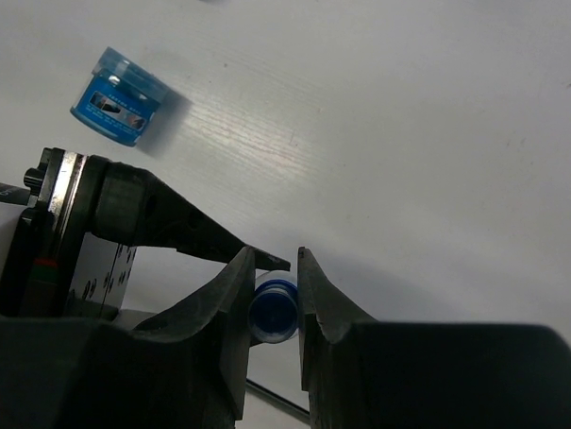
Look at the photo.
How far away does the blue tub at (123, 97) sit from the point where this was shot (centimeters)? 32.8 cm
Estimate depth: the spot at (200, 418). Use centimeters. 4.8 cm
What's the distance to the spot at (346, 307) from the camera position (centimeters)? 8.7 cm
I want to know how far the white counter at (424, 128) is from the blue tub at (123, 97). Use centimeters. 28.0 cm
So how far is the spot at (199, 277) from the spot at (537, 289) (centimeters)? 33.0 cm
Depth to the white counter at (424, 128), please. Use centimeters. 35.3 cm
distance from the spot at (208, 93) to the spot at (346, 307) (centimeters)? 33.7 cm
